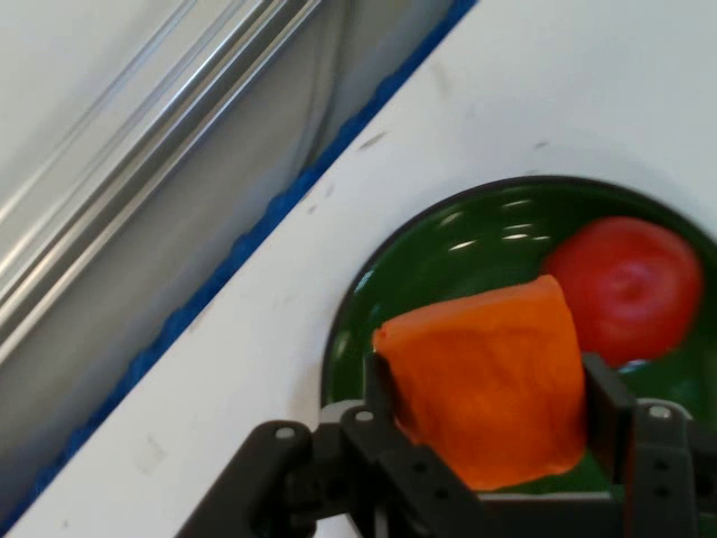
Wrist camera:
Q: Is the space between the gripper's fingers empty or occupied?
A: Occupied
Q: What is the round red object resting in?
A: The round red object is resting in a dark green dish.
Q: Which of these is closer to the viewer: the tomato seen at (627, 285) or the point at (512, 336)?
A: The point at (512, 336), it seems.
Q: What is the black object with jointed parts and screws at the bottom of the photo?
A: It is a robot gripper.
